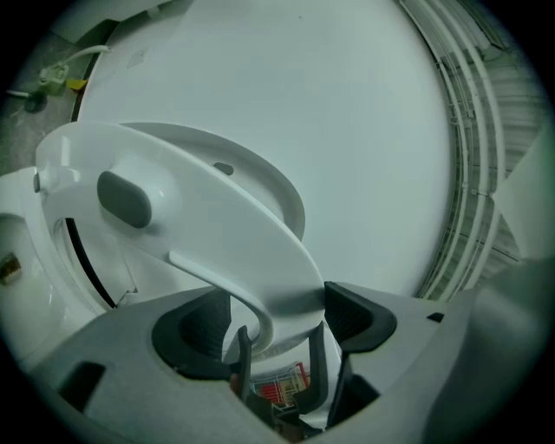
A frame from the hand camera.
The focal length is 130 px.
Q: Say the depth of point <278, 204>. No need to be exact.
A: 35 cm.
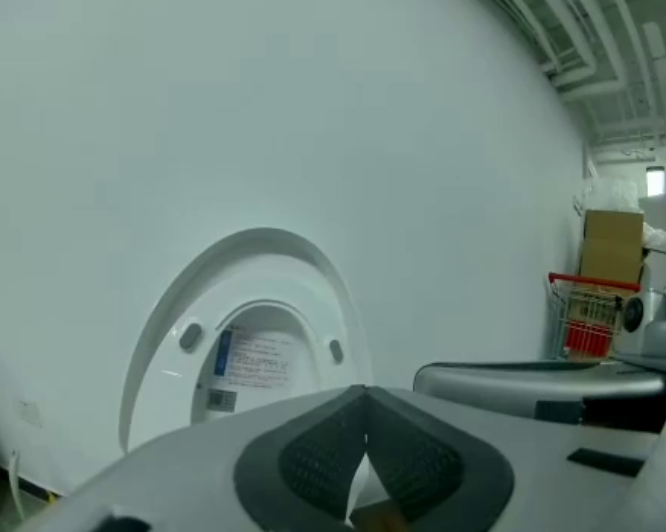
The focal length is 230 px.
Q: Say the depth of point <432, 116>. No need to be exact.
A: 55 cm.
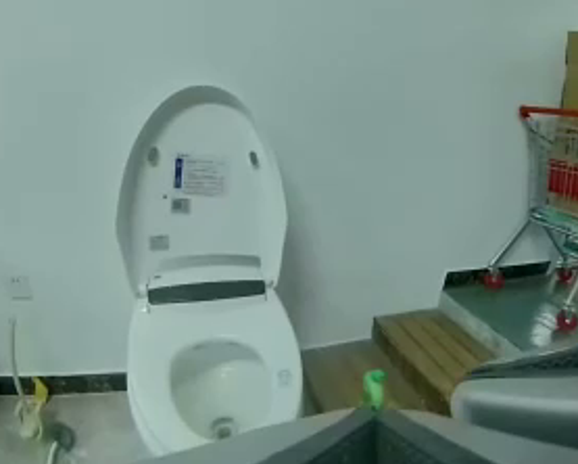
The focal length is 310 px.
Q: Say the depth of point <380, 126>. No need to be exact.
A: 102 cm.
